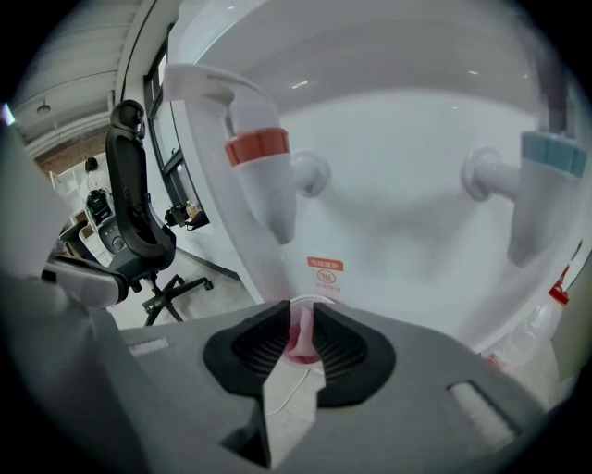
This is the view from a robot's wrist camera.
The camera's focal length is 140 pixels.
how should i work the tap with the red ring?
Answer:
move its lever gently and keep clear of the spout, since the water could be hot.
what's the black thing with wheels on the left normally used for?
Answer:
it's an office chair, so it's for sitting on, usually at a desk.
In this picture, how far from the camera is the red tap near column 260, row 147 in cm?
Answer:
4.2cm
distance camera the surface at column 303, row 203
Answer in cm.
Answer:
10.4cm
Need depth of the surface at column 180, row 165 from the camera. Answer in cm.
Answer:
122.9cm
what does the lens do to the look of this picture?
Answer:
strong fisheye distortion with dark corners
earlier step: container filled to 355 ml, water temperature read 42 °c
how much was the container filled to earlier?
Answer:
it was filled to 355 ml.
